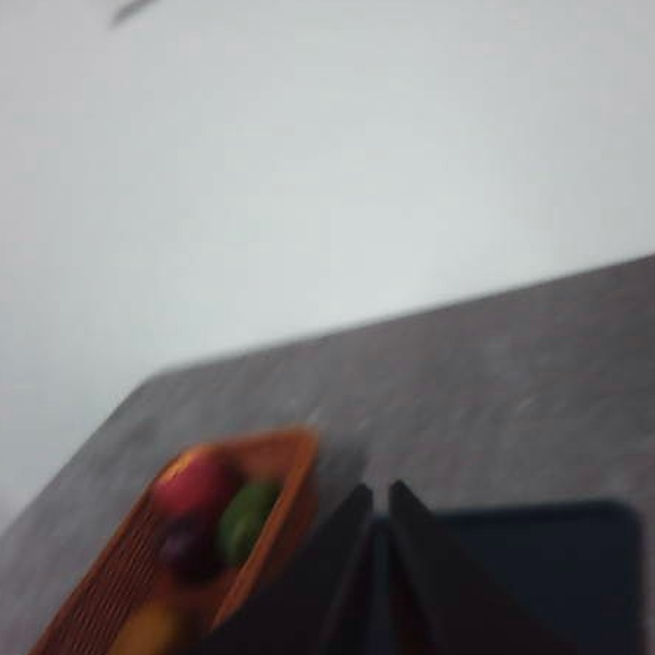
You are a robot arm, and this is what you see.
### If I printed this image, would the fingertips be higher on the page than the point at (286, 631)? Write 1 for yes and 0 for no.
1

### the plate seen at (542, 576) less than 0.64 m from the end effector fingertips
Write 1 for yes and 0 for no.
1

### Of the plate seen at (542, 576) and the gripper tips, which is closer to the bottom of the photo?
the plate seen at (542, 576)

